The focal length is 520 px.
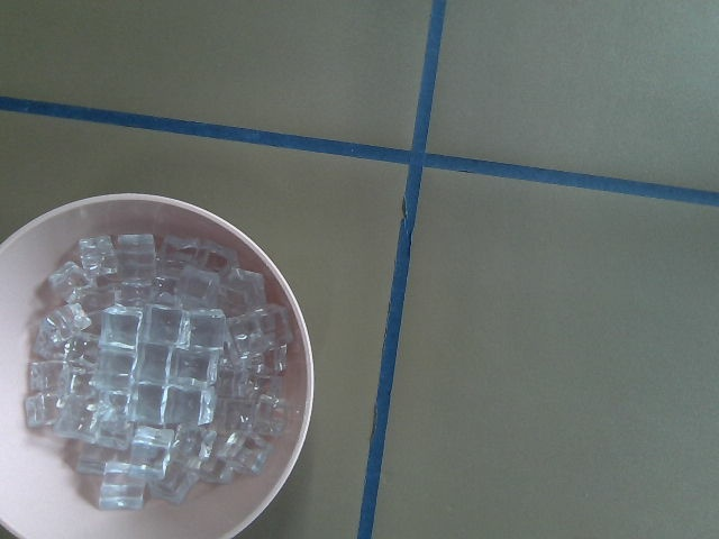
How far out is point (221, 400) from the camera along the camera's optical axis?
328mm

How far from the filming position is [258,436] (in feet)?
1.071

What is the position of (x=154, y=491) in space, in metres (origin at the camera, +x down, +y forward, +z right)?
(0.140, 0.325, -0.129)

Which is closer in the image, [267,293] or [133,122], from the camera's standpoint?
[267,293]

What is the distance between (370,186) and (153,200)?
15.5cm

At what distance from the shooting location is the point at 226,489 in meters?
0.322

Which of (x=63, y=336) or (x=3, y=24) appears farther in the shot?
(x=3, y=24)

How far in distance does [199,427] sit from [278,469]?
6.1cm

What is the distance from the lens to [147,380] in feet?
1.055

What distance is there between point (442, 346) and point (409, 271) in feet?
0.195

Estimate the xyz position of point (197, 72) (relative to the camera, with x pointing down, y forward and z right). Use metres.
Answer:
(-0.144, 0.383, -0.121)

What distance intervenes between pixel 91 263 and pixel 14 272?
41 millimetres

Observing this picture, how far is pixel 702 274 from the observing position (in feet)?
1.235

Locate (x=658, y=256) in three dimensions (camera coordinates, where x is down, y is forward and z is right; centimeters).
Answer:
(-0.8, 37.7, 21.7)

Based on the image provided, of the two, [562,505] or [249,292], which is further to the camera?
[562,505]

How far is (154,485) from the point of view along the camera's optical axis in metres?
0.325

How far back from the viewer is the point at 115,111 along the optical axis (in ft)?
1.256

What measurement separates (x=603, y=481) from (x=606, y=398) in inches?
2.34

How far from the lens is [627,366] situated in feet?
1.229

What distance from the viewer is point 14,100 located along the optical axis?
38.4 centimetres

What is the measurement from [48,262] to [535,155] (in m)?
0.334
